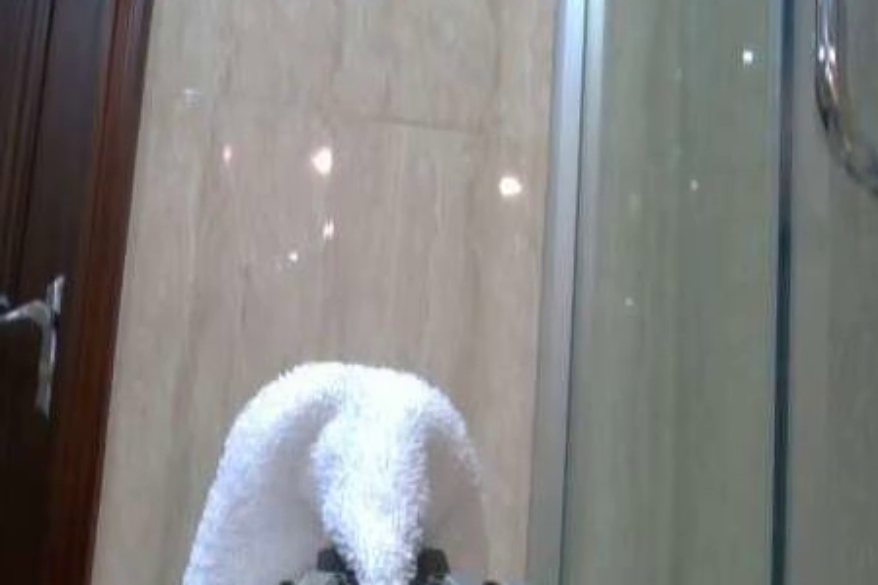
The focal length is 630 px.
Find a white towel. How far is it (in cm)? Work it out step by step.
Location: (348, 457)
Endpoints: (208, 503), (481, 496)
Size in pixels = √((481 - 208)² + (503 - 496)²) = 273 px
Real size ≈ 9.6 cm
Distance from the camera = focal length × real size / size in pixels = 630 × 9.6 / 273 = 22.2 cm
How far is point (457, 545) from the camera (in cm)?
21.0
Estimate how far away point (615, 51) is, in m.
0.773
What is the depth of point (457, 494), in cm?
21.1
